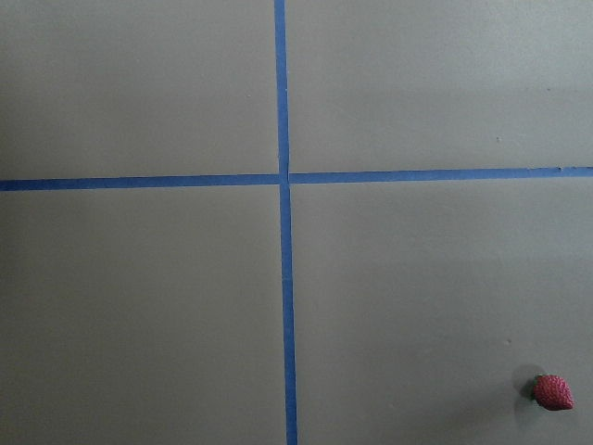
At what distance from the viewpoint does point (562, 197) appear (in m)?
0.41

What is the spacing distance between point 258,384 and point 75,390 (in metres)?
0.16

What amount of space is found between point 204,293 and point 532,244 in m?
0.31

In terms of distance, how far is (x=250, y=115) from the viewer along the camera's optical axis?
1.319 ft

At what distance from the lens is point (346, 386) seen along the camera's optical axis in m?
0.40

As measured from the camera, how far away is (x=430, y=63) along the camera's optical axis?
41.1cm

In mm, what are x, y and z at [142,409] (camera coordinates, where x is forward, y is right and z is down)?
(388, -139, 166)

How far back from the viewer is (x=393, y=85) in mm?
409

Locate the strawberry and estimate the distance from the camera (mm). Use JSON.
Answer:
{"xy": [553, 392], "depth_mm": 375}

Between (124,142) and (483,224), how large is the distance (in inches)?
13.51

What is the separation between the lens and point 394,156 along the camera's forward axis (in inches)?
16.00

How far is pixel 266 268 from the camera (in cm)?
39.7

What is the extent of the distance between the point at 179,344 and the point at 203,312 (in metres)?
0.04

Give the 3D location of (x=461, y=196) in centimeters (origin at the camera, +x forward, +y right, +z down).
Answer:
(40.8, 15.6, -2.8)

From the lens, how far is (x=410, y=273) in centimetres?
40.3
